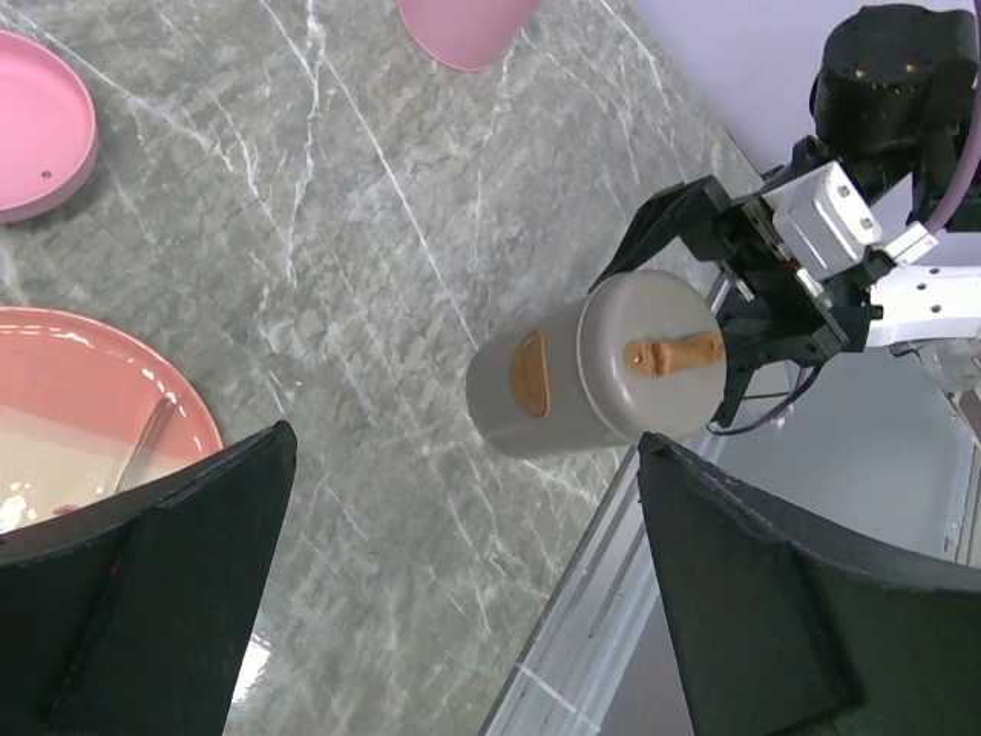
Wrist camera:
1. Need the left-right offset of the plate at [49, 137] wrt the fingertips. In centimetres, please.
left: 25 cm
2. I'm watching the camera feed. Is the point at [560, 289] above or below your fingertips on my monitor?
above
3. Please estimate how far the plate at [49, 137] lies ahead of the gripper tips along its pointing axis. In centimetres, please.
roughly 24 cm
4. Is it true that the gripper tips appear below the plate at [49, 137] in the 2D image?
yes
